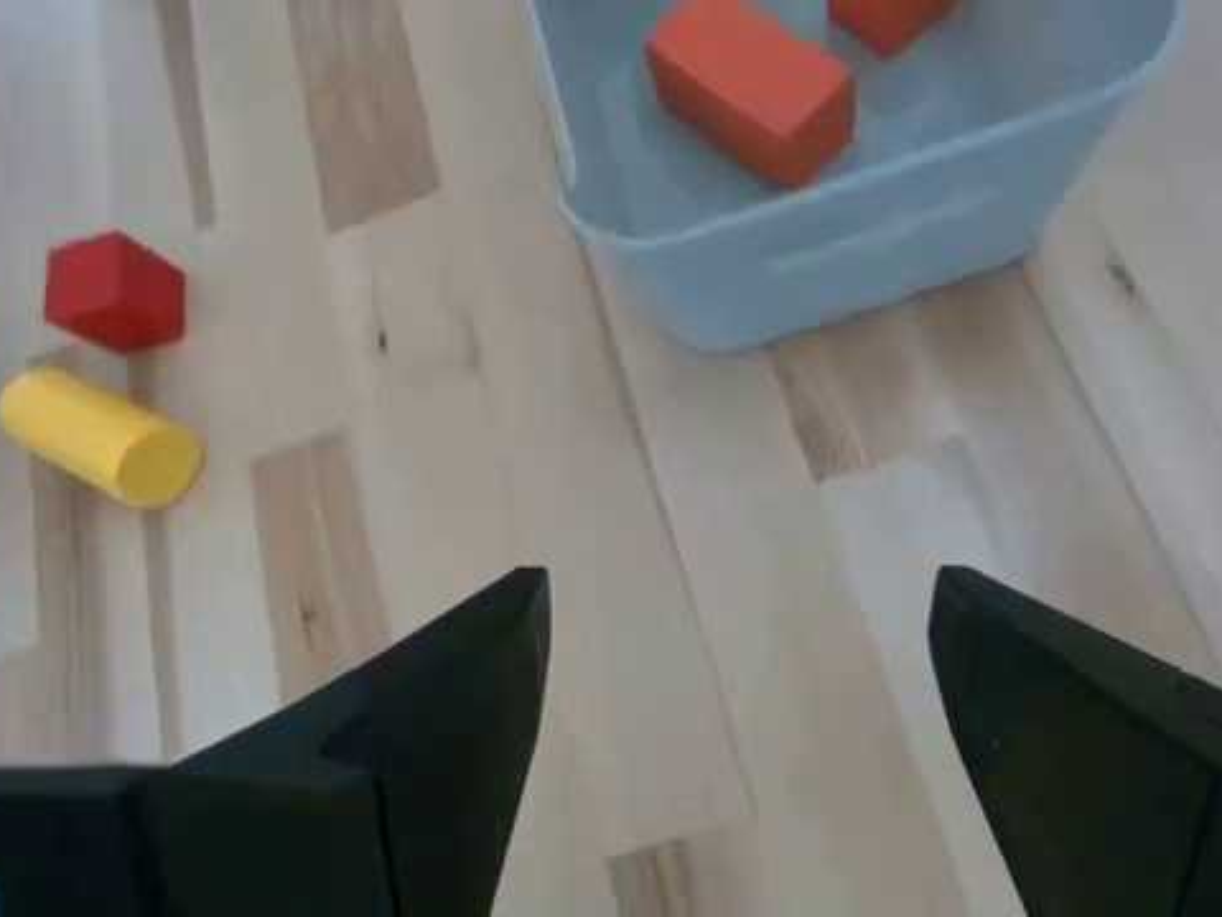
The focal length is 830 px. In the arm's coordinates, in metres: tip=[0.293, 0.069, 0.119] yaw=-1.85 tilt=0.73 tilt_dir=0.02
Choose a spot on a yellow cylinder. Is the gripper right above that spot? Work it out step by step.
Yellow cylinder: at (98, 434)
Spot straight below the gripper: (823, 674)
Offset right in the picture: about -0.217 m
Offset up in the picture: about 0.072 m
Picture right, in the arm's axes = (cos(yaw), sin(yaw)) = (cos(-1.85), sin(-1.85)) = (-0.276, -0.961)
Picture up, in the arm's axes = (-sin(yaw), cos(yaw)) = (0.961, -0.276)
Move = offset right * picture right + offset up * picture up = -0.217 * (-0.276, -0.961) + 0.072 * (0.961, -0.276) = (0.129, 0.189) m
Goal = tip + move = (0.293, 0.069) + (0.129, 0.189) = (0.422, 0.258) m
Distance to move = sqrt(0.129^2 + 0.189^2) = 0.229 m
Lined up (within 0.02 m)? 0.229 >= 0.02, so no
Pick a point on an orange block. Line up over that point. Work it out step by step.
Orange block: at (752, 90)
Spot straight below the gripper: (823, 674)
Offset right in the picture: about -0.008 m
Offset up in the picture: about 0.160 m
Picture right, in the arm's axes = (cos(yaw), sin(yaw)) = (cos(-1.85), sin(-1.85)) = (-0.276, -0.961)
Picture up, in the arm's axes = (-sin(yaw), cos(yaw)) = (0.961, -0.276)
Move = offset right * picture right + offset up * picture up = -0.008 * (-0.276, -0.961) + 0.160 * (0.961, -0.276) = (0.156, -0.036) m
Goal = tip + move = (0.293, 0.069) + (0.156, -0.036) = (0.449, 0.033) m
Distance to move = sqrt(0.156^2 + (-0.036)^2) = 0.160 m
Lined up before moving (within 0.02 m)? 0.160 >= 0.02, so no
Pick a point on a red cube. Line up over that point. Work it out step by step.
Red cube: at (115, 289)
Spot straight below the gripper: (823, 674)
Offset right in the picture: about -0.221 m
Offset up in the picture: about 0.122 m
Picture right, in the arm's axes = (cos(yaw), sin(yaw)) = (cos(-1.85), sin(-1.85)) = (-0.276, -0.961)
Picture up, in the arm's axes = (-sin(yaw), cos(yaw)) = (0.961, -0.276)
Move = offset right * picture right + offset up * picture up = -0.221 * (-0.276, -0.961) + 0.122 * (0.961, -0.276) = (0.178, 0.179) m
Goal = tip + move = (0.293, 0.069) + (0.178, 0.179) = (0.471, 0.248) m
Distance to move = sqrt(0.178^2 + 0.179^2) = 0.252 m
Lined up before moving (within 0.02 m)? 0.252 >= 0.02, so no
